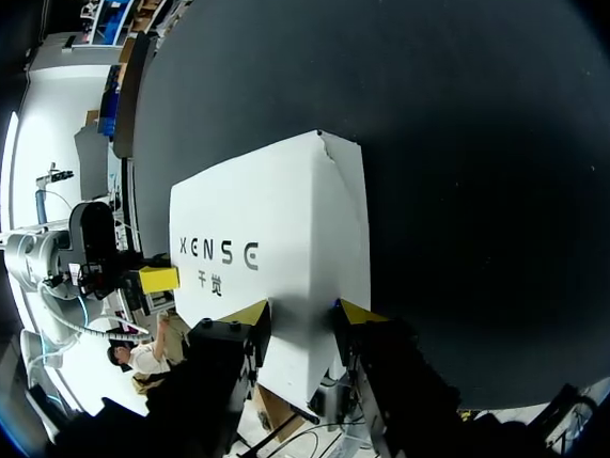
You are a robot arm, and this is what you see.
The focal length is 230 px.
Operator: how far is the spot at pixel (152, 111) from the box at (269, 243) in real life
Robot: 55.6 cm.
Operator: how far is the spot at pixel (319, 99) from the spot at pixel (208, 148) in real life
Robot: 15.4 cm.
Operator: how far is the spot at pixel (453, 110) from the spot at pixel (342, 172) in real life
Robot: 7.3 cm.
